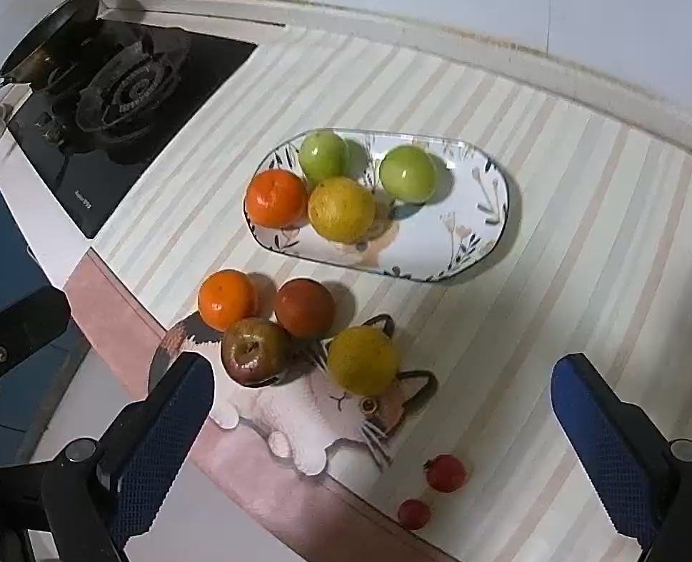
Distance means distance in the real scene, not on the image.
**How far is the point at x=365, y=61 away from the point at x=126, y=285? Tell me briefly.**
I get 43.8 cm.

**How far is the point at x=326, y=465 away from the point at x=209, y=78? Tell me briefly.**
I get 58.9 cm.

**How far is the point at x=217, y=261 away from the point at x=535, y=6? Tell me briefly.**
I get 45.1 cm.

**Quick one: depth of the point at x=291, y=265? Tell me briefly.**
That's 46.0 cm.

**Could you check if the point at x=326, y=465 is closer to the camera than 20 cm?**
no

**Let me know the depth of the point at x=209, y=78. Tell me briefly.**
It's about 63.6 cm away.

